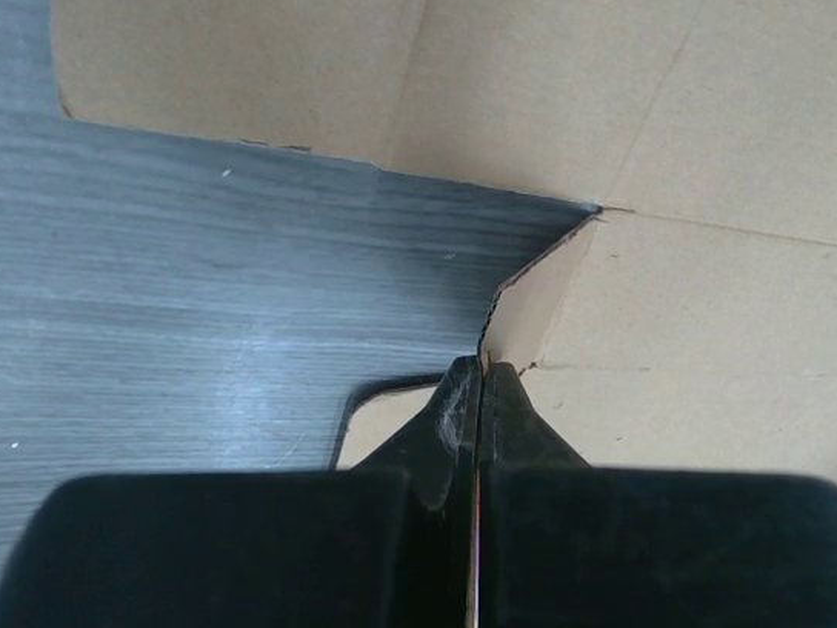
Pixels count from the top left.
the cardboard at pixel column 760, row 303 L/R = right
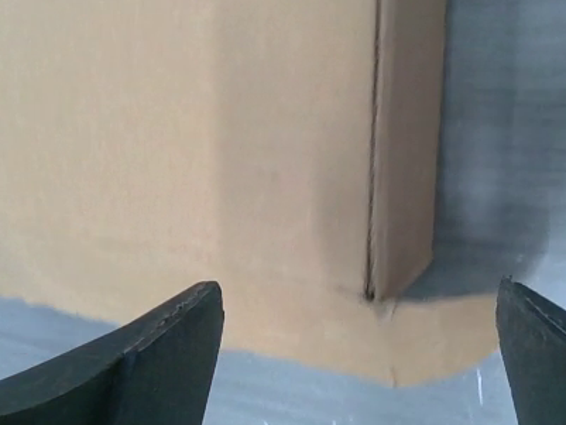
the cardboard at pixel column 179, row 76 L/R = left
